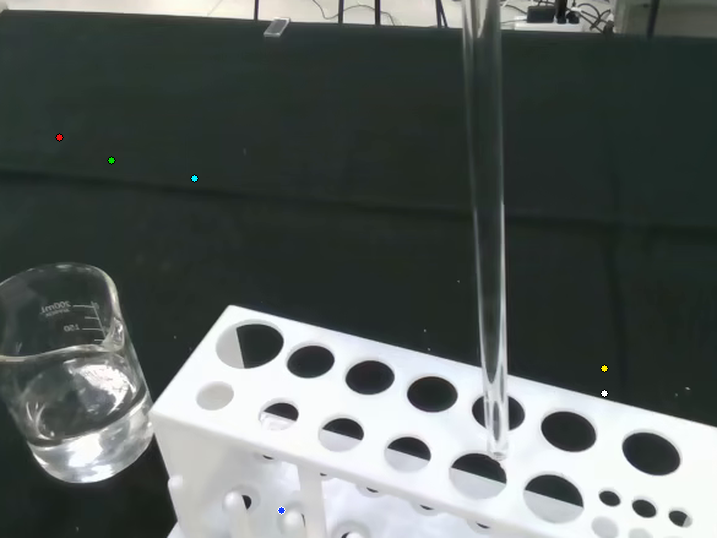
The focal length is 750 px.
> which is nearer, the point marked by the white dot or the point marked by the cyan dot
The point marked by the white dot.
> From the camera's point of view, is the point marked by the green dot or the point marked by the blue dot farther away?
The point marked by the green dot.
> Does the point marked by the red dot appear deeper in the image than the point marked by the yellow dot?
Yes.
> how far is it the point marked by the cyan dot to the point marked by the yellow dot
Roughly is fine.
14 inches.
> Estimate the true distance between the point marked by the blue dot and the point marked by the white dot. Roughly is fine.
8 inches.
